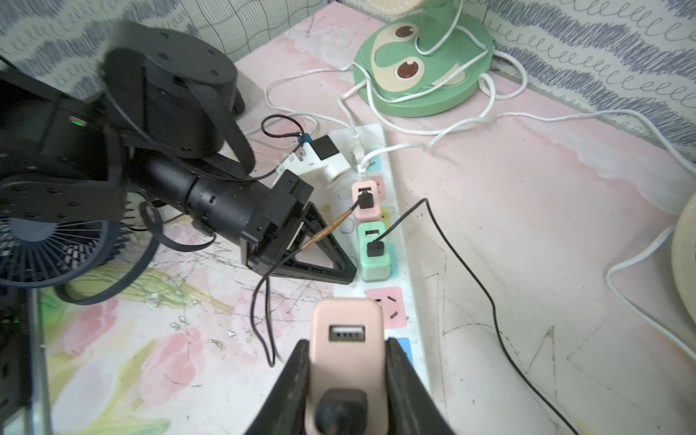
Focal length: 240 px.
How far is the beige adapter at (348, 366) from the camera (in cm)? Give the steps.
Actual size ~ 2.5 cm
Opposite edges: (310, 366), (385, 366)
Apparent size = 385 - 310 = 75 px
Depth = focal length * actual size / apparent size = 240 * 2.5 / 75 = 8.0 cm
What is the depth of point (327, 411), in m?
0.07
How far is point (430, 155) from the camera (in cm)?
34.0
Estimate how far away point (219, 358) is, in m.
0.26
